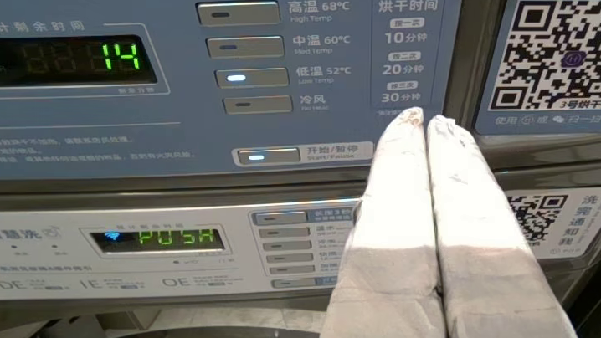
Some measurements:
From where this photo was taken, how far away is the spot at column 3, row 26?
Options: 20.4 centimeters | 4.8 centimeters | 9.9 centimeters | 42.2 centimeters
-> 20.4 centimeters
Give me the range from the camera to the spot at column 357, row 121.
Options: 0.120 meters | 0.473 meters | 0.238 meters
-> 0.238 meters
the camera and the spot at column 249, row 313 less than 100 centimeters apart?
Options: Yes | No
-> Yes
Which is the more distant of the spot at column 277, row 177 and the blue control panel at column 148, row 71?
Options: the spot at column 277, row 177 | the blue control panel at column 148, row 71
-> the spot at column 277, row 177
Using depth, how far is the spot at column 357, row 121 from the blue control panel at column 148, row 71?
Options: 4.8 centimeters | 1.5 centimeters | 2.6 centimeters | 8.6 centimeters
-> 8.6 centimeters
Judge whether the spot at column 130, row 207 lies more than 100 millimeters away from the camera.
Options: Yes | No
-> Yes
